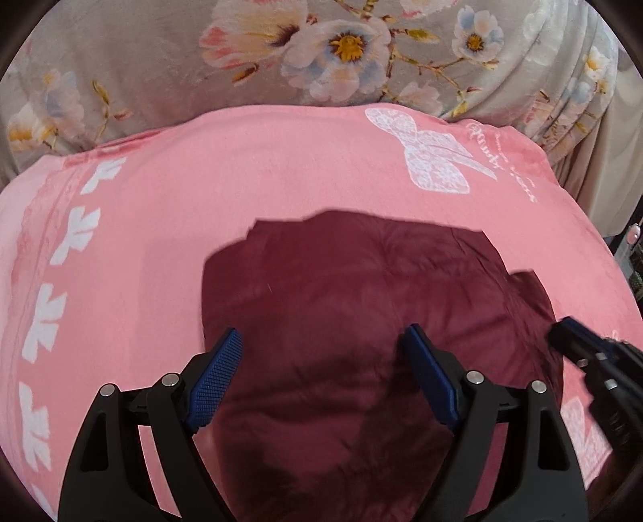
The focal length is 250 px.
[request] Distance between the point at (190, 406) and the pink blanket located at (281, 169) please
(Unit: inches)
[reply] About 11.9 in
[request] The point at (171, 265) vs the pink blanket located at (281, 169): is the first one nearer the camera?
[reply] Yes
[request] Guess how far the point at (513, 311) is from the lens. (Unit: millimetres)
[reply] About 127 mm
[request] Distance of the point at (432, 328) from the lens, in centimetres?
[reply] About 11.9 cm
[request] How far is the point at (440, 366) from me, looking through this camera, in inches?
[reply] About 3.1 in
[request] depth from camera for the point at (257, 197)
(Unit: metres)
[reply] About 0.286 m
